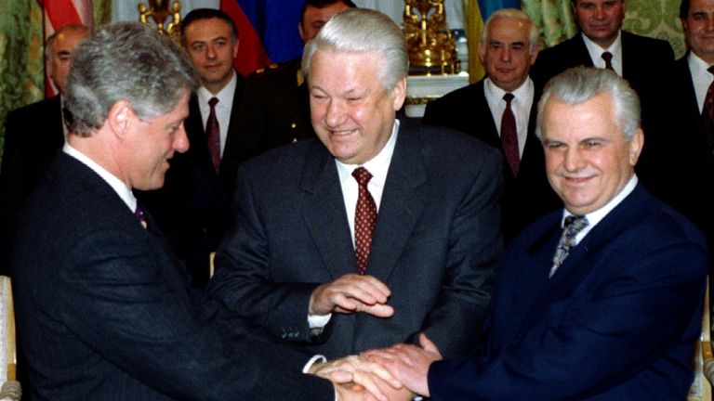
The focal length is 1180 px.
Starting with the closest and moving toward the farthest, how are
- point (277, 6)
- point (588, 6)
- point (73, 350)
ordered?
point (73, 350), point (588, 6), point (277, 6)

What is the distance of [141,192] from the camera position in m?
5.45

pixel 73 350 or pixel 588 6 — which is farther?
pixel 588 6

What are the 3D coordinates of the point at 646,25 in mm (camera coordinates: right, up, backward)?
(1794, 1086, -7301)

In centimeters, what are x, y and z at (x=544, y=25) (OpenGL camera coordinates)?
(113, 105, -708)

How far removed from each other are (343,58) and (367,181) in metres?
0.39

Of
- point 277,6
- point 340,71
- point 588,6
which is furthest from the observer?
point 277,6

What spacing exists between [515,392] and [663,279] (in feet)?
1.54

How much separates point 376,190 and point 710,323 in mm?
1516

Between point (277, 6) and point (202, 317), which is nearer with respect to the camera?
point (202, 317)

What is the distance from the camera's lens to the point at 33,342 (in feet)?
9.36

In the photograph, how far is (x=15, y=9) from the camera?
7.23 meters

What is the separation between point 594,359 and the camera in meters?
2.93

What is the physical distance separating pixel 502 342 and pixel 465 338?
114 millimetres

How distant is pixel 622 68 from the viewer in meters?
6.01

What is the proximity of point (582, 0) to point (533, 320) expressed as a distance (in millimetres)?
3243

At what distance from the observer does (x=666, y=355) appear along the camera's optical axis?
3.03 meters

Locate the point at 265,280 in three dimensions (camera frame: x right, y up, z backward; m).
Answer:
(-0.27, -0.24, -3.50)

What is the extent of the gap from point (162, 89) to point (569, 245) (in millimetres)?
1188

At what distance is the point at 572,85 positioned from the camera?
3.20 meters

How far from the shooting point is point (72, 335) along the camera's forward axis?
2816 mm

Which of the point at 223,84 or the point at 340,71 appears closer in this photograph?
the point at 340,71

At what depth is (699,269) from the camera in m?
2.98
